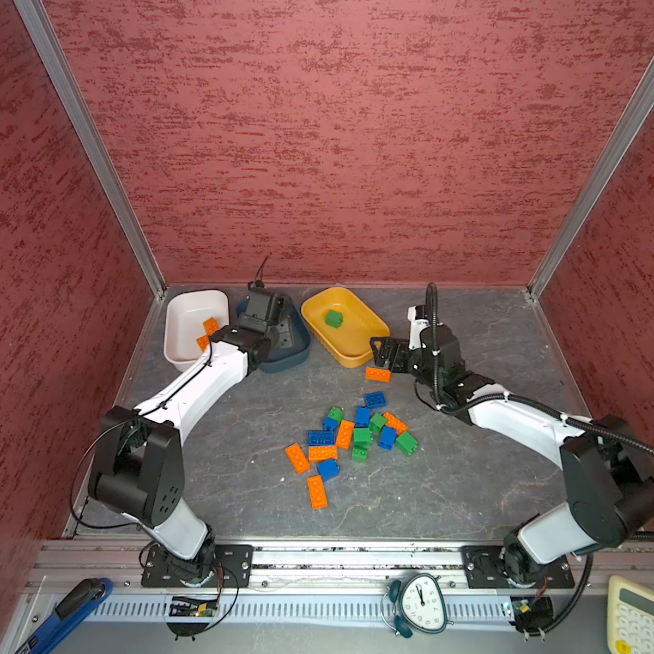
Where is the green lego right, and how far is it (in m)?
(406, 441), 0.899 m
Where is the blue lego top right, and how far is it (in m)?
(373, 400), 0.975 m
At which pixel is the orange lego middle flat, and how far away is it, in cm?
(316, 453), 88.7 cm
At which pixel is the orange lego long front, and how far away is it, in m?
(316, 490), 0.845 m
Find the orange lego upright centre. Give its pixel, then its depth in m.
(346, 427), 0.942 m
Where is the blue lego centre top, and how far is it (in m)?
(362, 416), 0.948 m
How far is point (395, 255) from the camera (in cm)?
117.3
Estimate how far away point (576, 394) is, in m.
1.063
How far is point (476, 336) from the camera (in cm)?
111.6
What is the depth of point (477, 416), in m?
0.631
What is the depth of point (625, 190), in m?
0.903
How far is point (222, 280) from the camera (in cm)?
126.7
